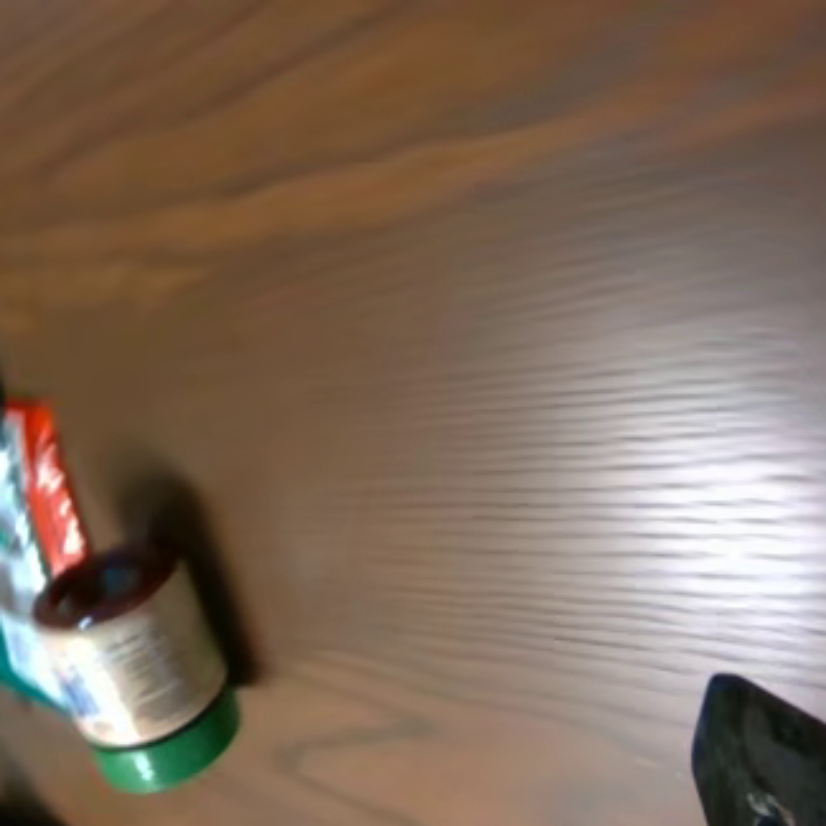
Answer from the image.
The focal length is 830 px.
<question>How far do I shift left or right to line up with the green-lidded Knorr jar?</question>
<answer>Left: 2.7 inches.</answer>
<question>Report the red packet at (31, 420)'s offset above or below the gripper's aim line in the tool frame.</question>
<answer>Down: 2.8 inches.</answer>
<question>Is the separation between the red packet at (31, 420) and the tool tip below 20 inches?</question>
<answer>Yes.</answer>
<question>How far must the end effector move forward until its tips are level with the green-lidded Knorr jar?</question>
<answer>~7.5 inches.</answer>
